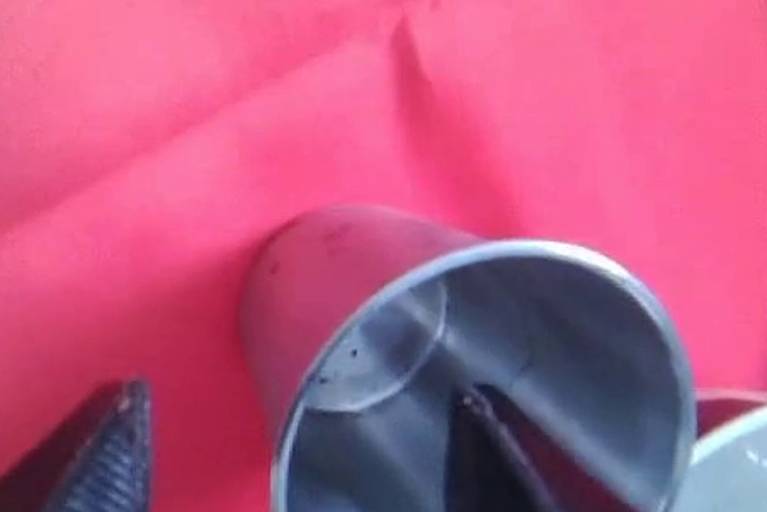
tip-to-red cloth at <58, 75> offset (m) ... 0.053 left, then 0.038 up, then 0.078 forward
